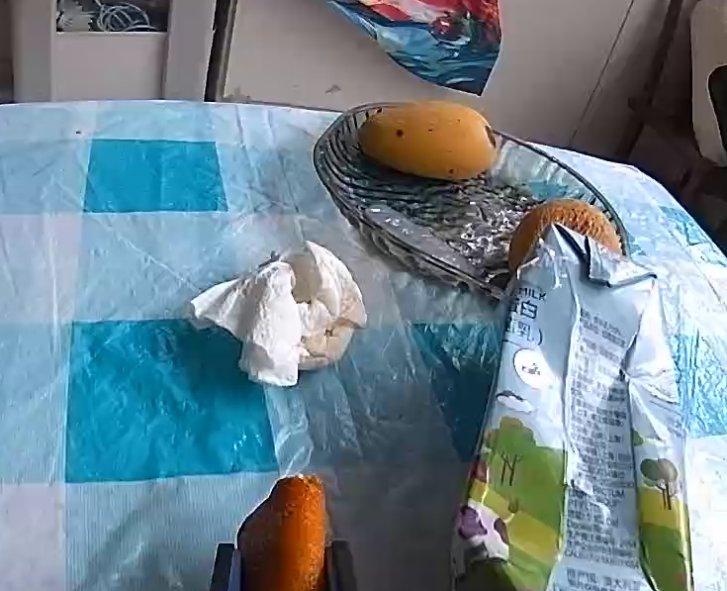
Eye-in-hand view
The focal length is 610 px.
Q: Kindly provide the distance between the point at (432, 455) and the point at (55, 79).
Options: 41.9 inches | 27.0 inches
A: 41.9 inches
Q: The point at (443, 273) — depth?
Options: 19.1 inches | 2.0 inches | 4.3 inches | 9.1 inches
A: 9.1 inches
Q: Can you see whether the point at (396, 321) or the point at (326, 10) is farther from the camera?
Options: the point at (396, 321) | the point at (326, 10)
A: the point at (326, 10)
Q: From the camera, how far is the point at (148, 181)?
Options: 13.3 inches | 19.4 inches | 9.1 inches
A: 9.1 inches
Q: Compare the depth of the point at (55, 79) and the point at (432, 455); which is closer to the camera?
Options: the point at (432, 455) | the point at (55, 79)
A: the point at (432, 455)
Q: From this vantage point, how far off is the point at (522, 538)?
Options: 35.3 inches | 9.0 inches | 17.8 inches | 4.6 inches
A: 4.6 inches
